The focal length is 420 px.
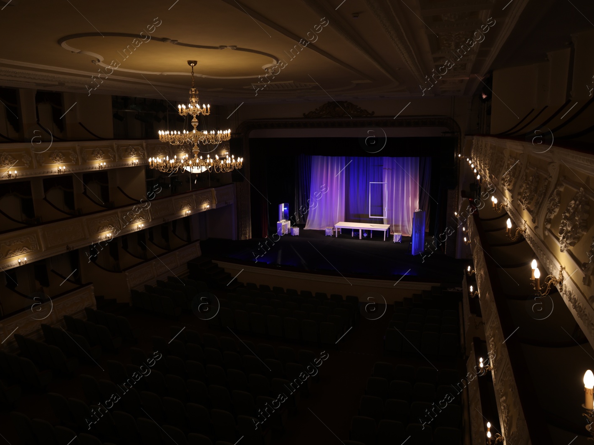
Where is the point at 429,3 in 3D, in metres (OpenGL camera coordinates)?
(1.34, 2.21, -4.29)

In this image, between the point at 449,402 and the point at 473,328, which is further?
the point at 473,328

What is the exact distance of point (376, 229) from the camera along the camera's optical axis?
777 inches

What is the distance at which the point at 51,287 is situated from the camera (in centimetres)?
1230

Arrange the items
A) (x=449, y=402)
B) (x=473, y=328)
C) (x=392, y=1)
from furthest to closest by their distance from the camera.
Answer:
(x=473, y=328) > (x=449, y=402) > (x=392, y=1)

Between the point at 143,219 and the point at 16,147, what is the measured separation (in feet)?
14.0

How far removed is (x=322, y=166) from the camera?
70.8 feet

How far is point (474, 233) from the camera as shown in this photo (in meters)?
7.89

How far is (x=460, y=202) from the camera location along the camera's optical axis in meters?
15.4

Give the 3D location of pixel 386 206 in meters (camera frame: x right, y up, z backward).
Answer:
(4.35, 0.77, -20.65)

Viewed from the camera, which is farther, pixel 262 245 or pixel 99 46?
pixel 262 245

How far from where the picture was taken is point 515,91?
8281mm

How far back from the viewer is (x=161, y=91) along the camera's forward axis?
40.4 feet

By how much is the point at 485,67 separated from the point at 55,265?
486 inches

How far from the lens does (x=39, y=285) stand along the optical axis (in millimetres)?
12042

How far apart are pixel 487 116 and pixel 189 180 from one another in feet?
37.3

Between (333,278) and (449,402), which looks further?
(333,278)

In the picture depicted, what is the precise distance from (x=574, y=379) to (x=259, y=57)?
619cm

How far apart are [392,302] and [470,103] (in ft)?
24.8

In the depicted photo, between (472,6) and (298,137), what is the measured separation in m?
14.0

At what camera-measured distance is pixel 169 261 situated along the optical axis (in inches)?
588

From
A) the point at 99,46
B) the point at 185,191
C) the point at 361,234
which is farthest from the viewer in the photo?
the point at 361,234

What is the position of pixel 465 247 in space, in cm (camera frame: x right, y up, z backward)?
(618, -94, -1562)
